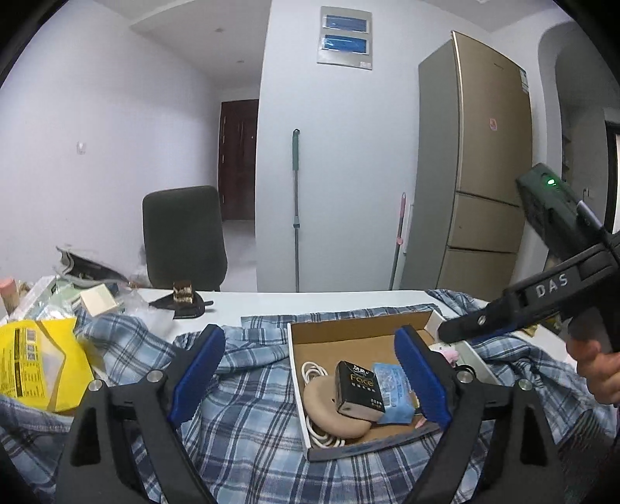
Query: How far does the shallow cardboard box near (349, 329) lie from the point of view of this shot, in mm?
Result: 335 mm
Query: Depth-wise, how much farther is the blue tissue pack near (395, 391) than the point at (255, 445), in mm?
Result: 45 mm
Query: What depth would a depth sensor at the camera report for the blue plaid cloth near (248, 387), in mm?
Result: 255 mm
